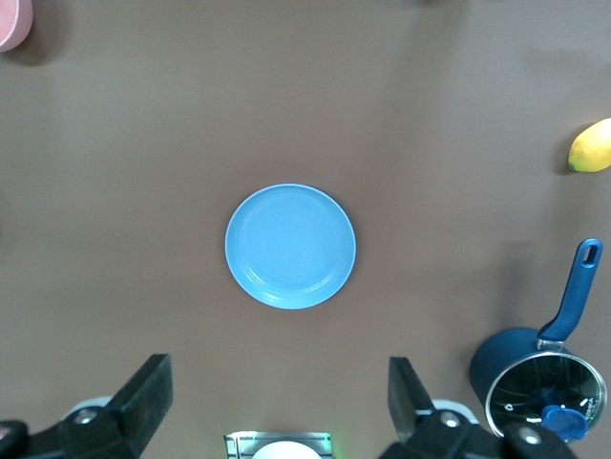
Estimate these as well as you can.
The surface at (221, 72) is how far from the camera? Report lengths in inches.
20.6 inches

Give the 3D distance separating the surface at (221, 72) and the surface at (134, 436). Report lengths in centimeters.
50.4 centimeters

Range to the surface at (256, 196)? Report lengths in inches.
21.9 inches

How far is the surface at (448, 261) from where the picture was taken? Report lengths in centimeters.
57.9 centimeters

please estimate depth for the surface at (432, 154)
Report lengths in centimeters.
53.8 centimeters

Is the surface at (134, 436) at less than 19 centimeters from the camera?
yes

